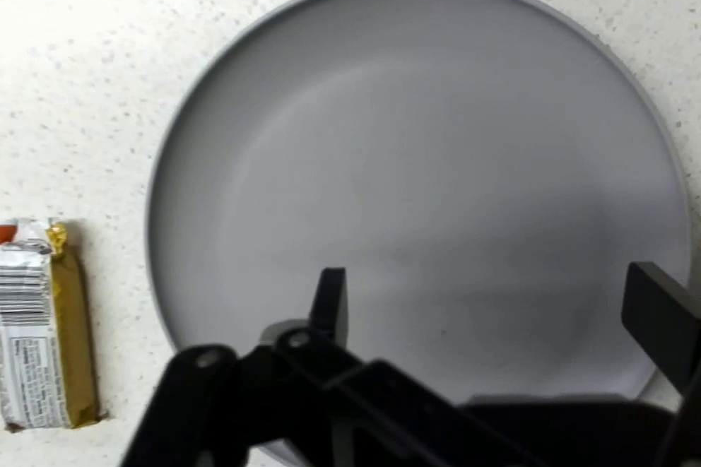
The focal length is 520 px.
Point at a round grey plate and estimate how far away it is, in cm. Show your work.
Location: (427, 120)
Edge pixels: (167, 135), (689, 233)
Size in pixels = √((689 − 167)² + (233 − 135)²) = 531 px
Physical size ≈ 26.2 cm
Distance from the camera = focal length × physical size ÷ size in pixels = 520 × 26.2 ÷ 531 = 25.7 cm
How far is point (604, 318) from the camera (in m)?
0.266
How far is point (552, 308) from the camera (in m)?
0.268
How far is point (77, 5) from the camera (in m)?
0.257
